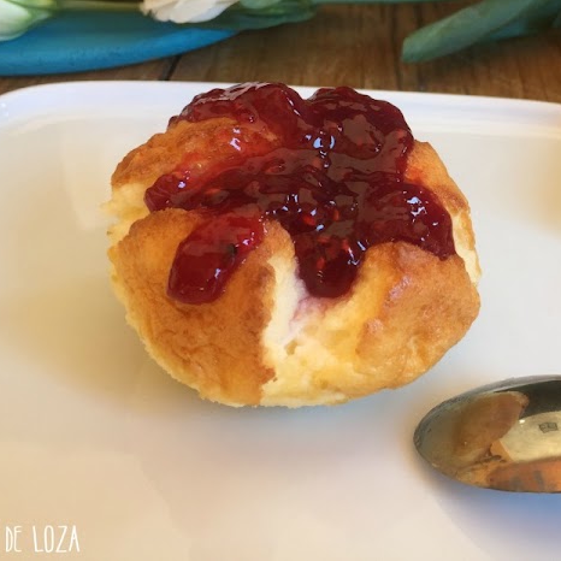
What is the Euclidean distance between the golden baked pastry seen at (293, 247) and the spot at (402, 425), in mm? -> 43 millimeters.
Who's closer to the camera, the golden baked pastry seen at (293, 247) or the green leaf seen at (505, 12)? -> The golden baked pastry.
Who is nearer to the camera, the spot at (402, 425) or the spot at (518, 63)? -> The spot at (402, 425).
